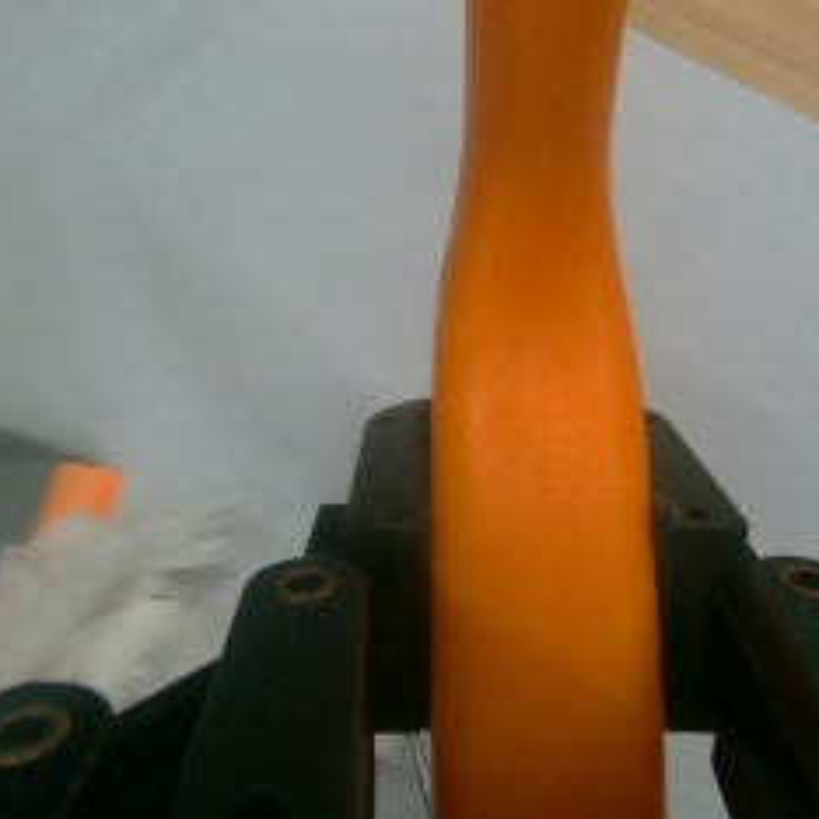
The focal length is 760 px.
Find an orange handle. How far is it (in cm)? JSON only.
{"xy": [551, 771], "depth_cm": 7.0}
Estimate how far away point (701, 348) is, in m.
0.21
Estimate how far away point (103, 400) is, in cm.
22.5
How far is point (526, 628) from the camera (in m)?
0.07
